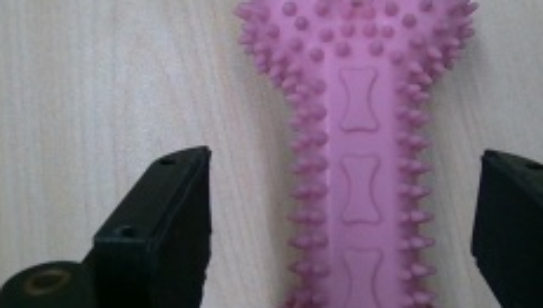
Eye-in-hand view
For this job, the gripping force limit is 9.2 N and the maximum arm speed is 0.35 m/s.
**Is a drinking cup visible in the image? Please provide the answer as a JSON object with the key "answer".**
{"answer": "no"}

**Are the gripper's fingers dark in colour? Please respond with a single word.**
Yes

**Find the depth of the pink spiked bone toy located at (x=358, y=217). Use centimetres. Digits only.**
11.3

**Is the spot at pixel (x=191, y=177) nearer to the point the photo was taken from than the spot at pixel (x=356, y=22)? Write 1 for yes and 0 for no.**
1

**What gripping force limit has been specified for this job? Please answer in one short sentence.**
The specified gripping force limit is 9.2 N.

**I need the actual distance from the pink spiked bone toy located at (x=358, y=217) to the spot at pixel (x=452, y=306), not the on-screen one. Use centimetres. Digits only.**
4.4

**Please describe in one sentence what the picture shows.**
The picture shows a pink, bone-shaped toy covered in small spikes, lying on a pale, wood-grained surface between two black gripper fingers.

